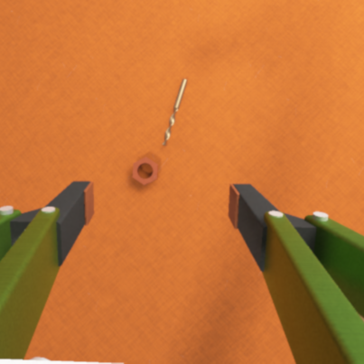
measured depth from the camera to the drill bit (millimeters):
446
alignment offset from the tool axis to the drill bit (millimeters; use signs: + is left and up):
[-19, 22]
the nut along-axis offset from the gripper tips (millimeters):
263
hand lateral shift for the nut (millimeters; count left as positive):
31
